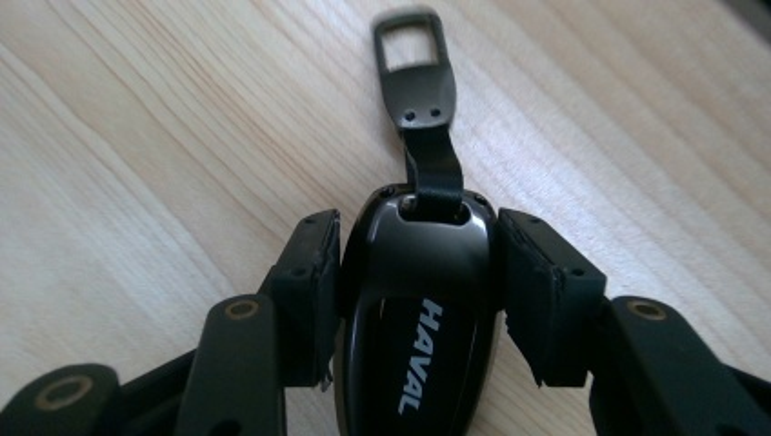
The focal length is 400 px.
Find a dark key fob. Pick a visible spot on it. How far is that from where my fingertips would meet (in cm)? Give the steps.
Where the fingertips would meet: at (416, 240), depth: about 11.2 cm
Dark key fob: at (419, 304), depth: about 8.7 cm
Forward = object depth - fingertip depth = 8.7 - 11.2 = -2.5 cm
Right of the fingertips: about -0.1 cm
Down from the fingertips: about 1.3 cm
Straight-line distance = sqrt(forward^2 + right^2 + down^2) = sqrt((-2.5)^2 + (-0.1)^2 + 1.3^2) = 2.8 cm
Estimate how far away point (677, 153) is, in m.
0.12
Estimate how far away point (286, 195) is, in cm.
12.7
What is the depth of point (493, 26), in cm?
12.4
